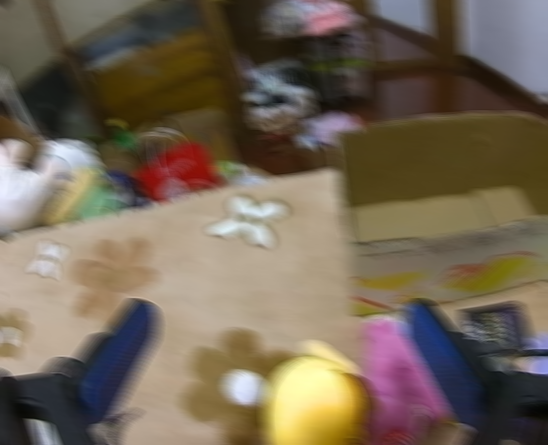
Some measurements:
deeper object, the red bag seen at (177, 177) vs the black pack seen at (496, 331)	the red bag
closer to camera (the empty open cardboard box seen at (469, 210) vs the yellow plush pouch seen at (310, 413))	the yellow plush pouch
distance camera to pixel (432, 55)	159.2 centimeters
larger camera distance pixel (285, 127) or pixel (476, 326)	pixel (285, 127)
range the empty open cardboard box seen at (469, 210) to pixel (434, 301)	13.7 centimeters
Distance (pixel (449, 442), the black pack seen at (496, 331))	10.0 centimeters
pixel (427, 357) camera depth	8.5 centimeters
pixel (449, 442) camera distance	15.5 centimeters
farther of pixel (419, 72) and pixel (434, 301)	pixel (419, 72)
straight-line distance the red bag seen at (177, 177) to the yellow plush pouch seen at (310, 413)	84.3 centimeters
